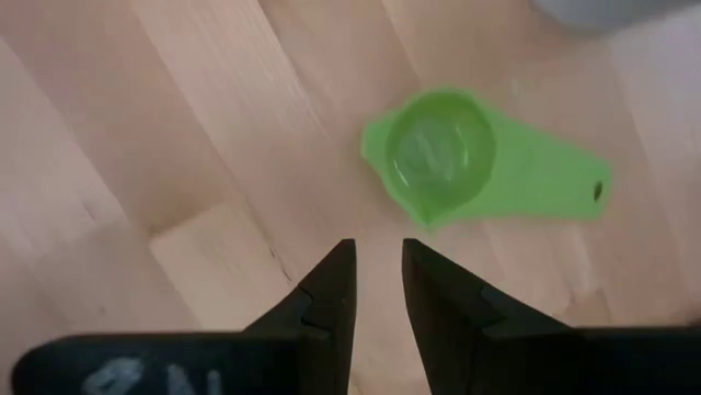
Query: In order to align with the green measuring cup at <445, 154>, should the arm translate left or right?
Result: Right.
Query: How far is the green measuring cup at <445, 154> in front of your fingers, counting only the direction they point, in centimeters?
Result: Approximately 5.7 centimeters.
